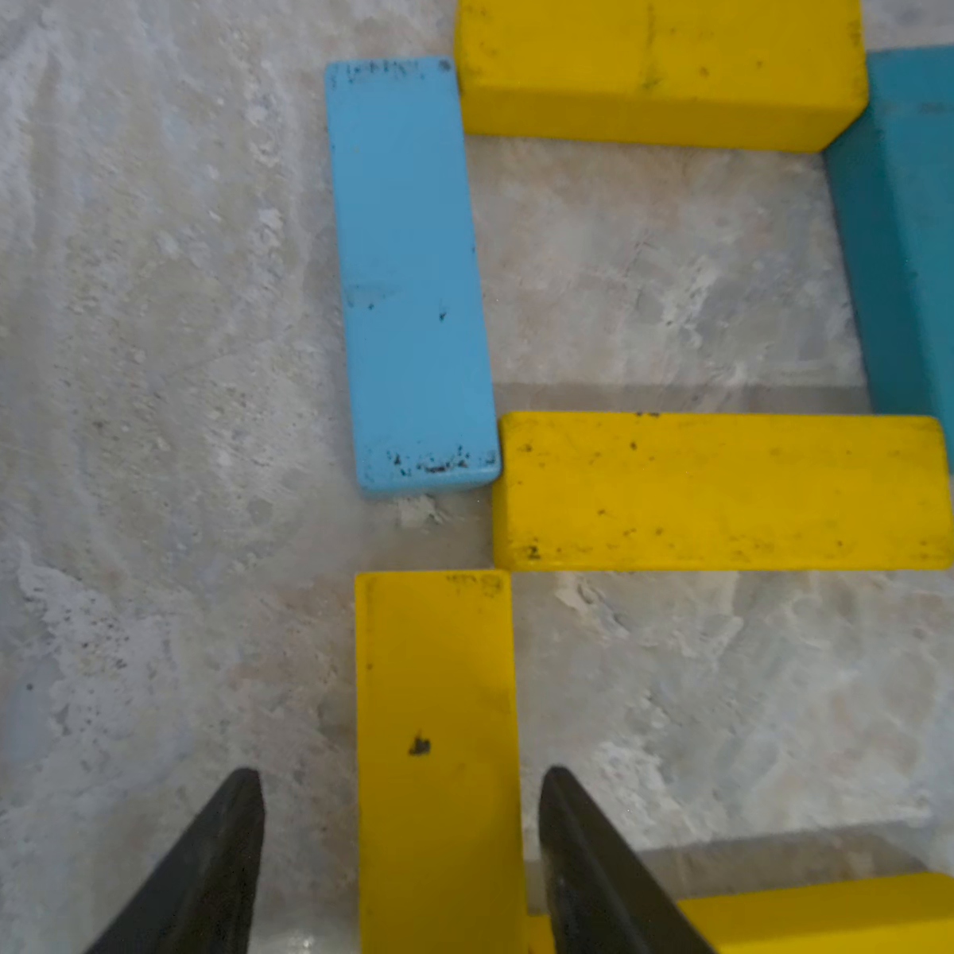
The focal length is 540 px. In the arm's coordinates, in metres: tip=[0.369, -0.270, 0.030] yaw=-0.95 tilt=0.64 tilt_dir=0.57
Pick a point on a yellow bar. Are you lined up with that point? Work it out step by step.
Yellow bar: at (434, 702)
Going straight down, the gripper lands at: (403, 782)
Offset right in the picture ~ 0.006 m
Offset up in the picture ~ 0.013 m
Picture right, in the arm's axes = (cos(yaw), sin(yaw)) = (cos(-0.95), sin(-0.95)) = (0.582, -0.813)
Picture up, in the arm's axes = (-sin(yaw), cos(yaw)) = (0.813, 0.582)
Move = offset right * picture right + offset up * picture up = 0.006 * (0.582, -0.813) + 0.013 * (0.813, 0.582) = (0.014, 0.003) m
Goal = tip + move = (0.369, -0.270) + (0.014, 0.003) = (0.383, -0.267) m
Distance to move = sqrt(0.014**2 + 0.003**2) = 0.014 m
Lined up (within 0.02 m)? 0.014 < 0.02, so yes
